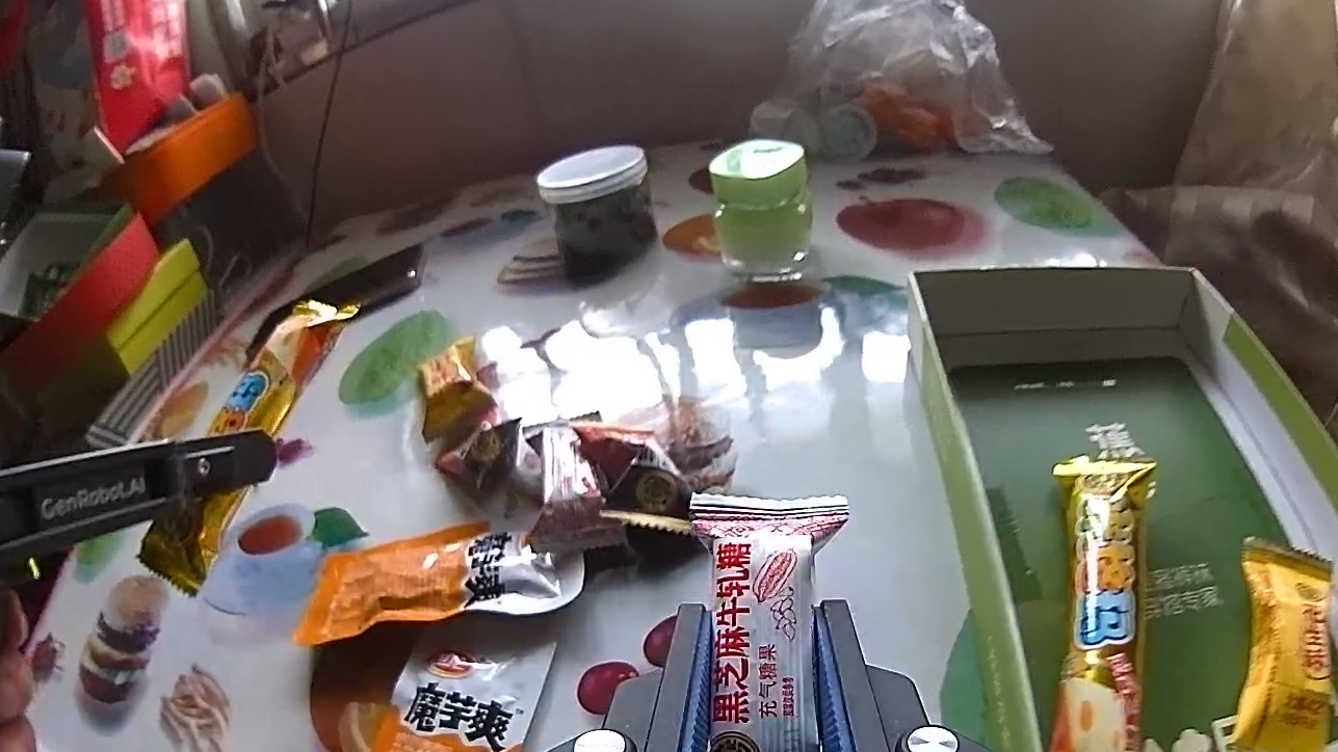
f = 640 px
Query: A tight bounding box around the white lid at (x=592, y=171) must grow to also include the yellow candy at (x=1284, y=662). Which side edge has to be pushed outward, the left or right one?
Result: Right.
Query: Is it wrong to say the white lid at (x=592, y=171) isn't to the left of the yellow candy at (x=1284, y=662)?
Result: Yes.
